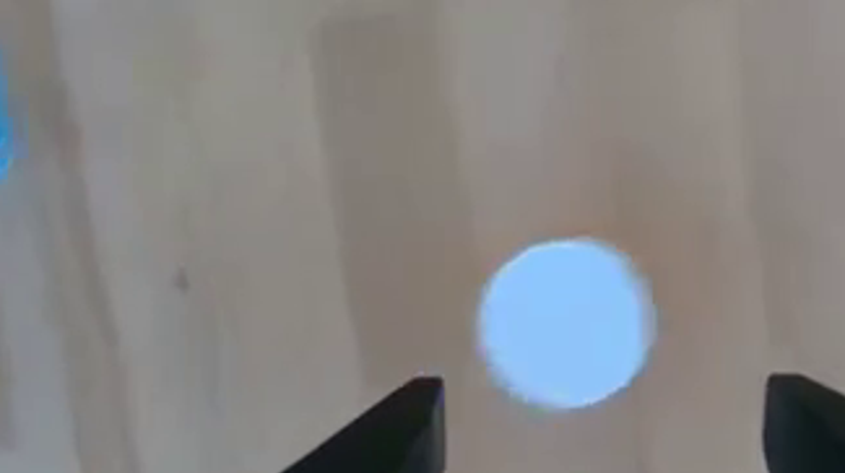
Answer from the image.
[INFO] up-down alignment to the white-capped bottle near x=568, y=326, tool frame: 1.1 inches down
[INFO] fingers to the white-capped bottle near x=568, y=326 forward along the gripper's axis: 3.6 inches
